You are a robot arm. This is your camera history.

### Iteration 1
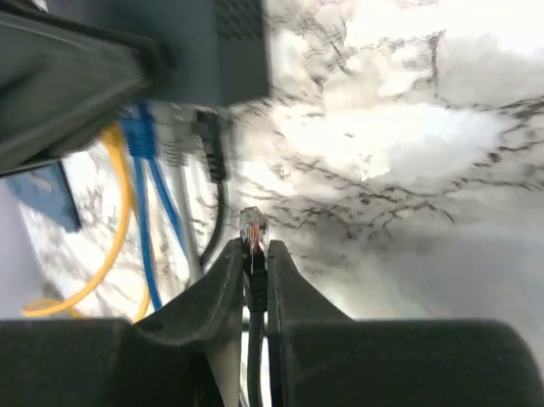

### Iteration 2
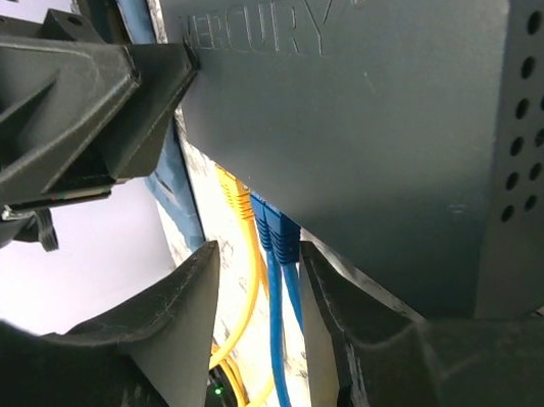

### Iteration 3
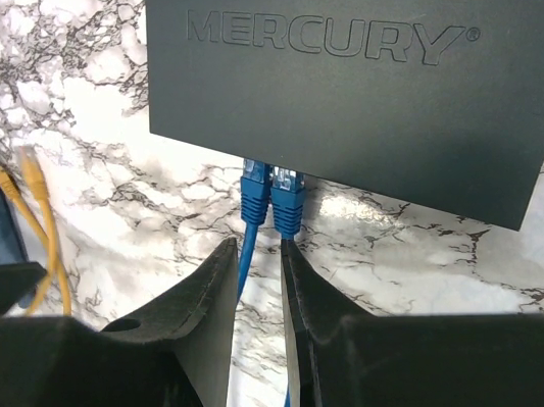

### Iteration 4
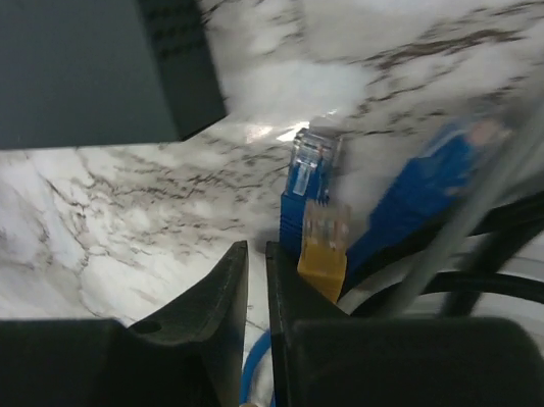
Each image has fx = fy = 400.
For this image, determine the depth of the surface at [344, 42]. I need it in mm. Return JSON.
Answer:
{"estimate_mm": 103}
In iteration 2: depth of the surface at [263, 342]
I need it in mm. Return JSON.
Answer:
{"estimate_mm": 288}
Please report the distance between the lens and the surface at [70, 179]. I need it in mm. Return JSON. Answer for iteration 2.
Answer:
{"estimate_mm": 177}
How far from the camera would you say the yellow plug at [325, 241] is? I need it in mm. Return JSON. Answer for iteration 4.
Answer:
{"estimate_mm": 116}
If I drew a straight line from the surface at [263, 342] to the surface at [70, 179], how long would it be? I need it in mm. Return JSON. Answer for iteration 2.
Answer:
{"estimate_mm": 177}
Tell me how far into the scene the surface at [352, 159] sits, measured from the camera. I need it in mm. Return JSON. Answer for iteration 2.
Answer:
{"estimate_mm": 82}
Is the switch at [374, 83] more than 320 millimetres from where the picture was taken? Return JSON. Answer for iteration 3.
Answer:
{"estimate": false}
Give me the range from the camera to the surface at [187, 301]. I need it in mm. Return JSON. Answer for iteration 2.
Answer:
{"estimate_mm": 95}
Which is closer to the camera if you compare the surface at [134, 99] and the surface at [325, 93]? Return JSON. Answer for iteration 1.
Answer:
{"estimate": "surface at [325, 93]"}
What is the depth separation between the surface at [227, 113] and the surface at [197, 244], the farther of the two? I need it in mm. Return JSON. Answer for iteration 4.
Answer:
{"estimate_mm": 42}
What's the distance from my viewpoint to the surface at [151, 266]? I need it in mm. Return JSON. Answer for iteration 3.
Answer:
{"estimate_mm": 267}
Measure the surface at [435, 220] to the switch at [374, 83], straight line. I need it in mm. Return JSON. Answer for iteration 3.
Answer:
{"estimate_mm": 62}
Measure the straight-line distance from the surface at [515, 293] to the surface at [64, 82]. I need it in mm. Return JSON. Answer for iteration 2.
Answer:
{"estimate_mm": 148}
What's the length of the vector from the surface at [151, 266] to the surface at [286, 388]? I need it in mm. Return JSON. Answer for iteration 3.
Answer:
{"estimate_mm": 115}
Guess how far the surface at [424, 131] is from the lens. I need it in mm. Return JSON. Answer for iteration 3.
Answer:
{"estimate_mm": 124}
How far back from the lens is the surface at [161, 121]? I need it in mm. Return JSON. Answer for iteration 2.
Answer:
{"estimate_mm": 169}
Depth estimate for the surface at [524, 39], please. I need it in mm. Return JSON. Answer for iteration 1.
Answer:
{"estimate_mm": 90}
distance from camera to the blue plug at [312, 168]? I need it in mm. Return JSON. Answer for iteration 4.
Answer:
{"estimate_mm": 120}
